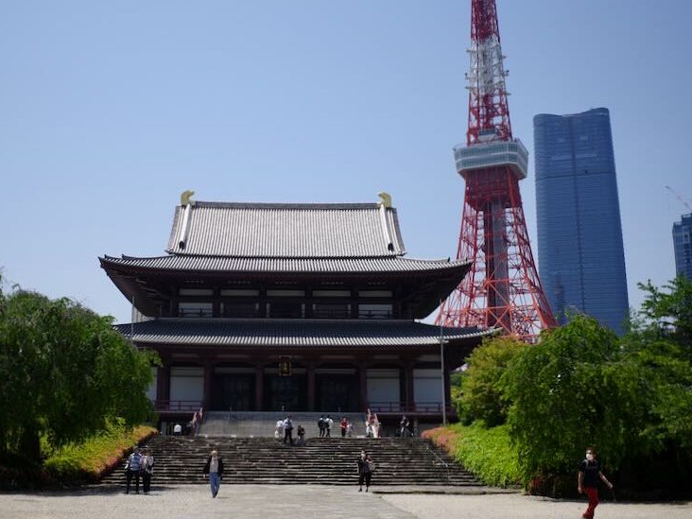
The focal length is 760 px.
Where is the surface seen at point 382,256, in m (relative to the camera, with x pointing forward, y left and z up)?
(44.08, -2.06, 0.16)

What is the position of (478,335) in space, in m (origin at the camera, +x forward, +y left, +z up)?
(38.17, -6.50, -3.73)

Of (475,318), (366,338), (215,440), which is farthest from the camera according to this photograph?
(475,318)

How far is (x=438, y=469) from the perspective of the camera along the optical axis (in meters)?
27.0

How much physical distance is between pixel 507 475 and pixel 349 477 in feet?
18.7

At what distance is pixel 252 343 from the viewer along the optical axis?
121ft

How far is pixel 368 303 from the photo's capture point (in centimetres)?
4237

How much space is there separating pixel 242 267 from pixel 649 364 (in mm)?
22052

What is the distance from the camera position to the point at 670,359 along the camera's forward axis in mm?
21358

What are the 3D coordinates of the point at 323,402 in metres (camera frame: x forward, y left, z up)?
(40.34, 1.20, -7.54)

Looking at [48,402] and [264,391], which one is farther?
[264,391]

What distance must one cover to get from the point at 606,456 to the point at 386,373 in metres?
21.2

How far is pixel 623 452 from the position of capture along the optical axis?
19.7 m

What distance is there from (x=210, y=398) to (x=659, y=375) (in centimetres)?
2386

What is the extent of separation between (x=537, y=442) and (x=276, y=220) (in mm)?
31922

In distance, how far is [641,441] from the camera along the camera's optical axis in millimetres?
19763

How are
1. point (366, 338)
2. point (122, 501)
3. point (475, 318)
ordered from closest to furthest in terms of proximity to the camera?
point (122, 501)
point (366, 338)
point (475, 318)

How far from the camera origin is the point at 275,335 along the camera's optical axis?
127ft

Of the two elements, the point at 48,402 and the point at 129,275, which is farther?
the point at 129,275

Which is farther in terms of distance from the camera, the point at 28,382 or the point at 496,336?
the point at 496,336

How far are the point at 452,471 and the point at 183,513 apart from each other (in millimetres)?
13411

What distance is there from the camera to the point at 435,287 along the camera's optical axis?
4305 cm

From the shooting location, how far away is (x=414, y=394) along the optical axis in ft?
130
